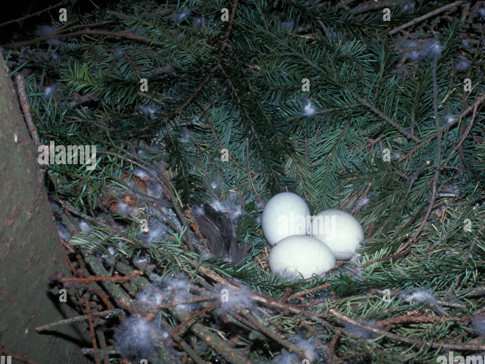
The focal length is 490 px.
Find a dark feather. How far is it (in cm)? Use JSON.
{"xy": [219, 233], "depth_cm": 48.3}
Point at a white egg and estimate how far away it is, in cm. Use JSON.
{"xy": [300, 257], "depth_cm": 42.3}
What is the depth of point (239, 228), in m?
0.482
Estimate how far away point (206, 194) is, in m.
0.470
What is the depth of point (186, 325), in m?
0.341
